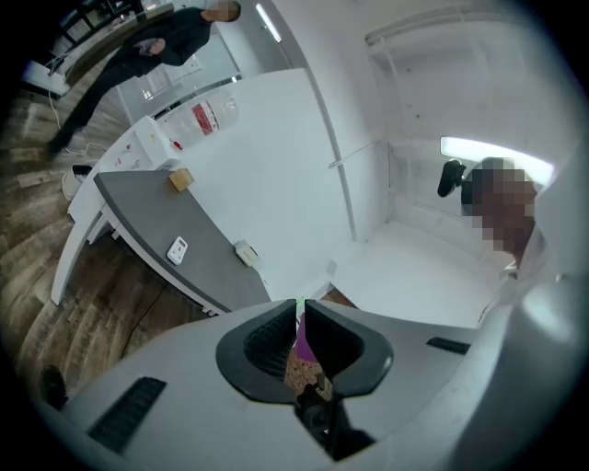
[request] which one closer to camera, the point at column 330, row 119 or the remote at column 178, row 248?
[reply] the remote at column 178, row 248
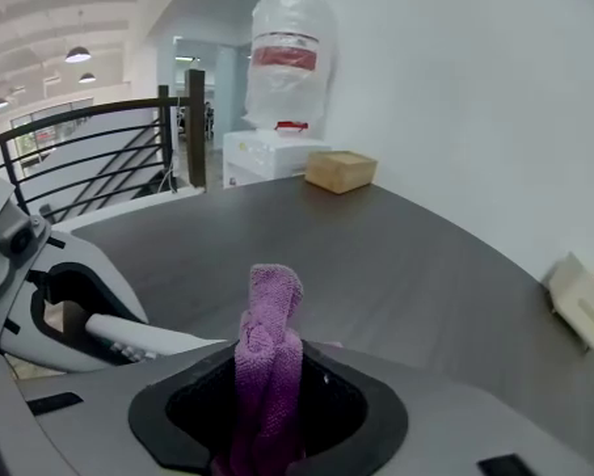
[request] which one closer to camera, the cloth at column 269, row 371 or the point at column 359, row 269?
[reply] the cloth at column 269, row 371
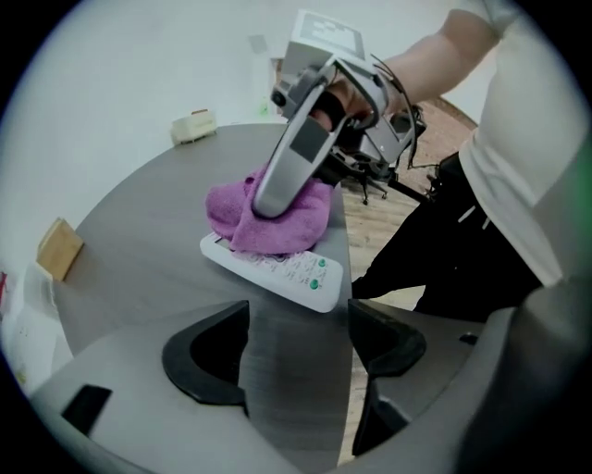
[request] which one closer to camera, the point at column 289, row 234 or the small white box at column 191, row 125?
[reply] the point at column 289, row 234
